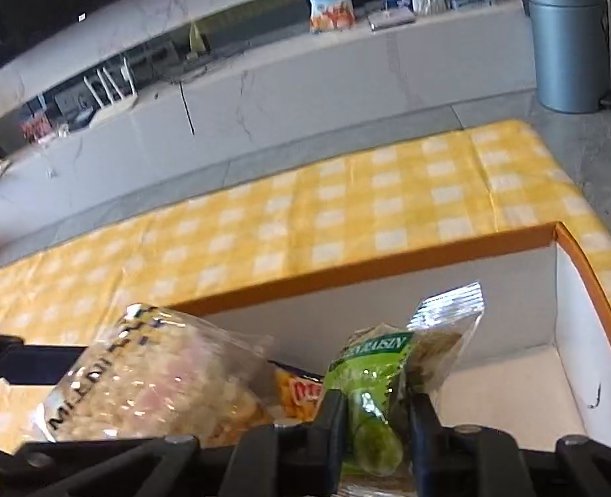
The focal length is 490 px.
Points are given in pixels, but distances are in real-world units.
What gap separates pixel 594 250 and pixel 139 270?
498 millimetres

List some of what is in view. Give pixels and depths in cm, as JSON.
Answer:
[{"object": "TV bench", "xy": [254, 79], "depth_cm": 156.2}, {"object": "grey trash can", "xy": [566, 38], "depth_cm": 120.8}, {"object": "green raisin packet", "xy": [377, 391], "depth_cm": 12.8}]

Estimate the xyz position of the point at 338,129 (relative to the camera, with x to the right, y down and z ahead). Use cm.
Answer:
(10.4, -40.3, 165.2)

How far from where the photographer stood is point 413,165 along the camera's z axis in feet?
1.869

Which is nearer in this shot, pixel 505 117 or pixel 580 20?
pixel 580 20

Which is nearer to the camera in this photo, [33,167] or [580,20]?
[580,20]

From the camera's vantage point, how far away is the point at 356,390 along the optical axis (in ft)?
0.434

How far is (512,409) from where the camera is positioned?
0.970 ft

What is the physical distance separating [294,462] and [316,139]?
1622mm

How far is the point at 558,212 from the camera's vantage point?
1.409 feet

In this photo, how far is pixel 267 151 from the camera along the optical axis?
67.29 inches

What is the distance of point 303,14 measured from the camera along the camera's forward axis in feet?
5.485

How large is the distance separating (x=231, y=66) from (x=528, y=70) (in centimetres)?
99.2

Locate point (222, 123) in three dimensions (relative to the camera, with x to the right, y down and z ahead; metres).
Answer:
(-0.288, -0.426, 1.652)

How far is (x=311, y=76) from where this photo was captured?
154.7 centimetres

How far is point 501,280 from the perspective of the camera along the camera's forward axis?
28.8 centimetres

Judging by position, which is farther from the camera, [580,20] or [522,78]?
[522,78]

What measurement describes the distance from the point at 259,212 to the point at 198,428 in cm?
42.5
